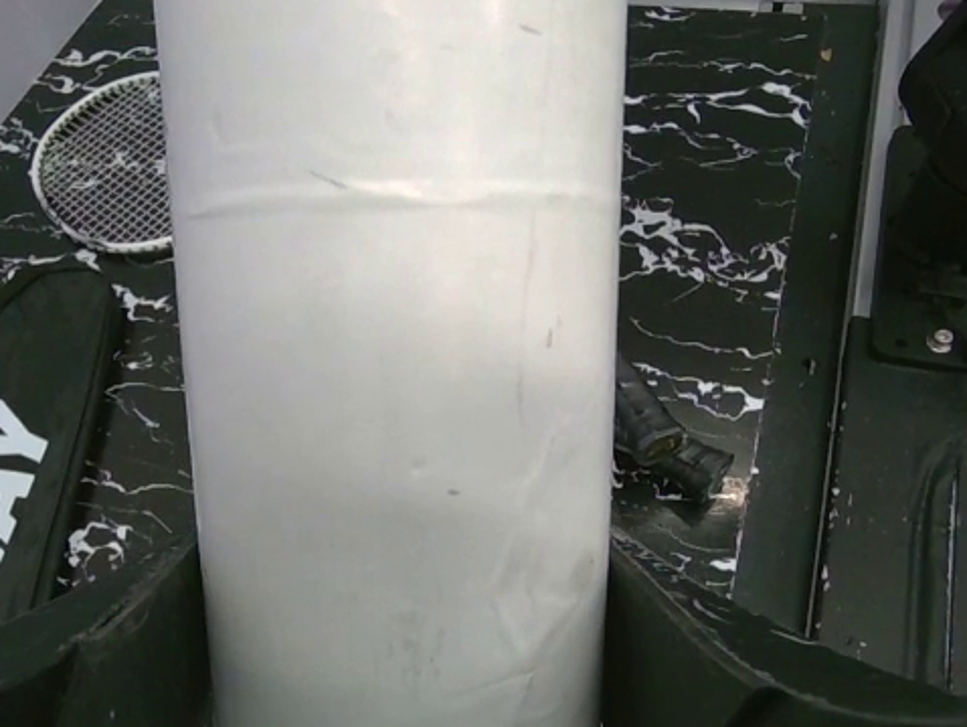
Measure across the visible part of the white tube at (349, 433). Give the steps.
Real size ~ 5.7 cm
Endpoints: (193, 433), (609, 433)
Apparent size = 609 - 193 = 416 px
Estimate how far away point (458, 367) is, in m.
0.093
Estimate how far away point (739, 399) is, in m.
0.475
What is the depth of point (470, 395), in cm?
9.4
